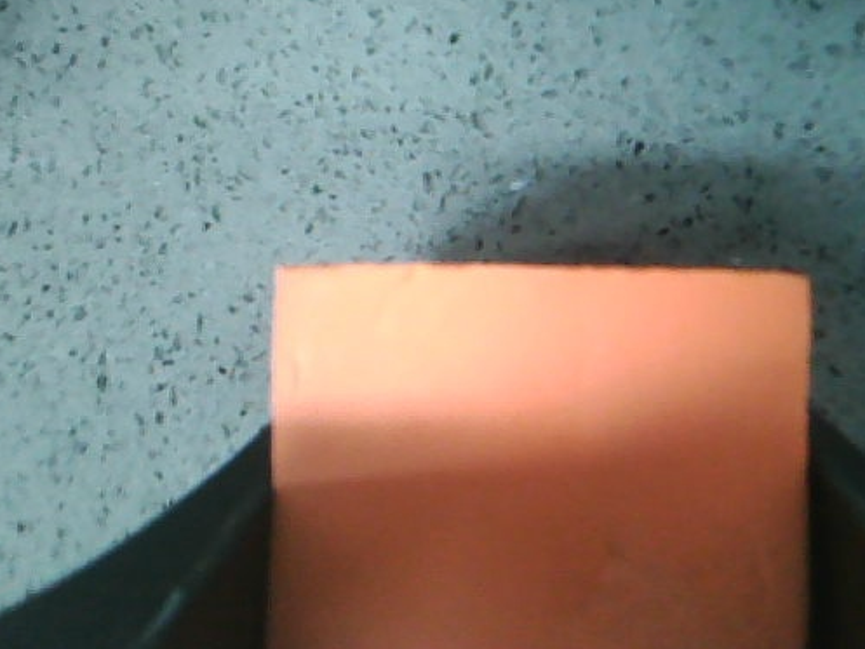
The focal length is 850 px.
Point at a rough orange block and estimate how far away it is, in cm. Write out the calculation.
Location: (531, 460)
Endpoints: (274, 458), (804, 458)
Size in the image = 804 - 274 = 530 px
Real size: about 5.4 cm
Depth = focal length * real size / size in the image = 850 * 5.4 / 530 = 8.7 cm
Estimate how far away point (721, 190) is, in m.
0.161
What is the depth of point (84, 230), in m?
0.180
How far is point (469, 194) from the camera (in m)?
0.168
